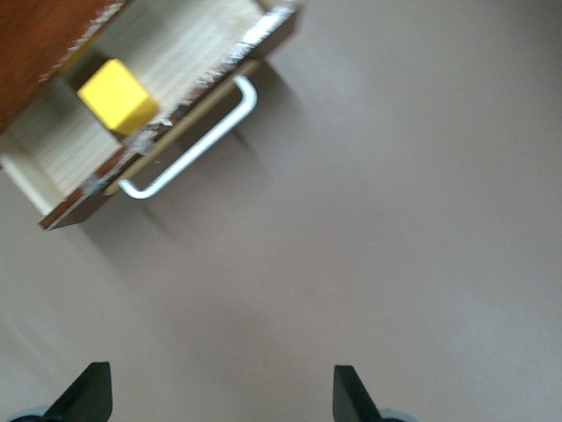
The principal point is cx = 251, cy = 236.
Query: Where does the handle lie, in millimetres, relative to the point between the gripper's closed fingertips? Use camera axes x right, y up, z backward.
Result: (7, 194, -216)
